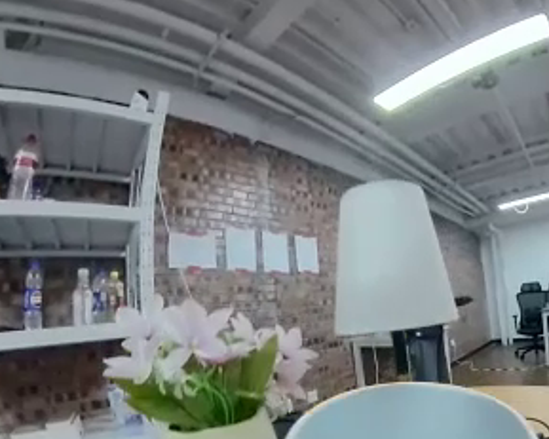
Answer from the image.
Pixel (x=401, y=92) vs pixel (x=405, y=350), which is nearer the lens?
Answer:
It looks like pixel (x=405, y=350) is nearer.
What's the z-distance of pixel (x=348, y=301) from the camera?
Answer:
1.0 ft or so.
what is distance of pixel (x=494, y=299) to the camera
Answer:
Depth: 13.3 ft.
What's the camera's distance to pixel (x=428, y=154)?
Answer:
It's 11.1 ft away.
If I'm looking through this camera, how far away is pixel (x=529, y=289)?
Answer:
Somewhere near 10.2 ft.
How far away does pixel (x=232, y=99) sit from the point where this was shot?
Answer:
Depth: 7.9 ft.
